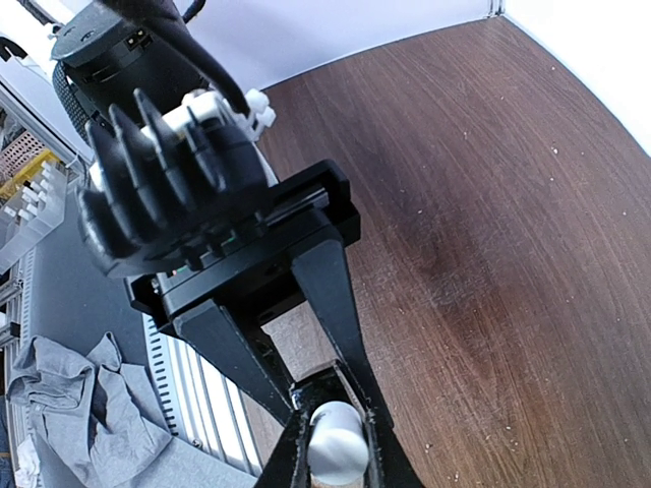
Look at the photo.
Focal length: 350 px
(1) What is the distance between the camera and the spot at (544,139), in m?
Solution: Approx. 0.432 meters
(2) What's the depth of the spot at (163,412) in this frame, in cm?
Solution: Approx. 38.1 centimeters
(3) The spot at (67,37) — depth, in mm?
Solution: Approx. 109 millimeters
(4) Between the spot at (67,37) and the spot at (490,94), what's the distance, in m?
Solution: Approx. 0.560 meters
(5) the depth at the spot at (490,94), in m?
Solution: Approx. 0.488 meters
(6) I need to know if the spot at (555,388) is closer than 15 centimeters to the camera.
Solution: No
